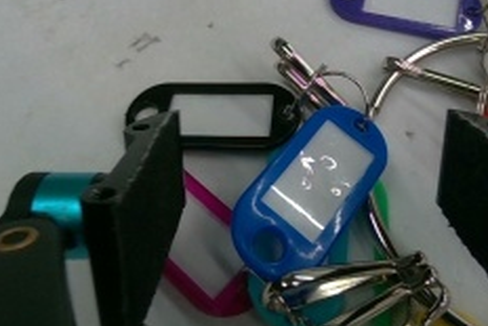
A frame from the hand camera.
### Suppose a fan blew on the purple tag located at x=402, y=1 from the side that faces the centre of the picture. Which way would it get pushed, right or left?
right

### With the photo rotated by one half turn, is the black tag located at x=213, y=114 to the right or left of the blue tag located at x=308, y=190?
right

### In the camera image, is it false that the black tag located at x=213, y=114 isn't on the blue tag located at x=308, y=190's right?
no

